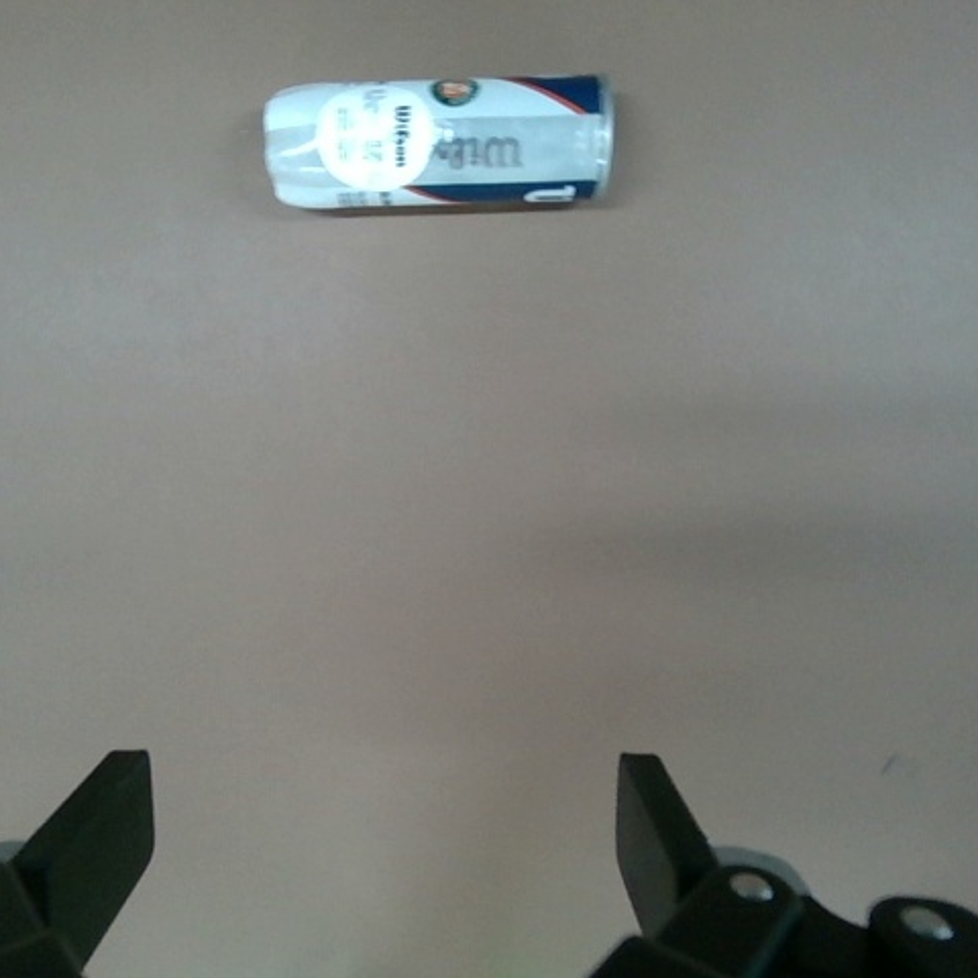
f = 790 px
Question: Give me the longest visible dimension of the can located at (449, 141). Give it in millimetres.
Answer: About 210 mm.

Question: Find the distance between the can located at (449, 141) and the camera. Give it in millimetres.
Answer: 474 mm.

